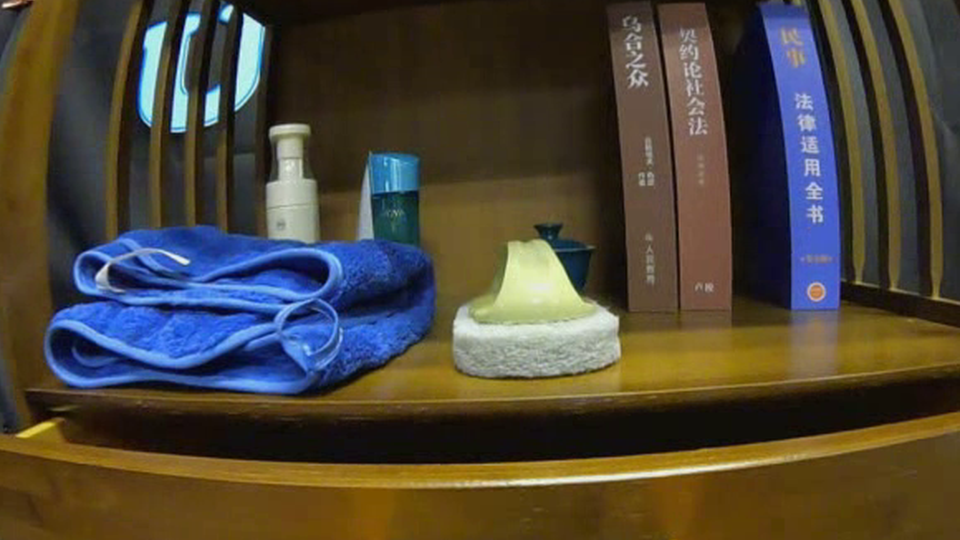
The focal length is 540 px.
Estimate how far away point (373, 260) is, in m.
0.248
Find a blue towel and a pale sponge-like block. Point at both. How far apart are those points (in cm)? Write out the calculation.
Blue towel: pixel (265, 330), depth ≈ 20.0 cm
Pale sponge-like block: pixel (566, 347), depth ≈ 21.8 cm
Difference across the image ≈ 12.1 cm
Depth difference = 21.8 − 20.0 = 1.8 cm
Total distance = √(difference across the image² + depth difference²) = √(12.1² + 1.8²) = 12.2 cm
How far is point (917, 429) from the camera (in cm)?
13.9
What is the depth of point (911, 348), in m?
0.223
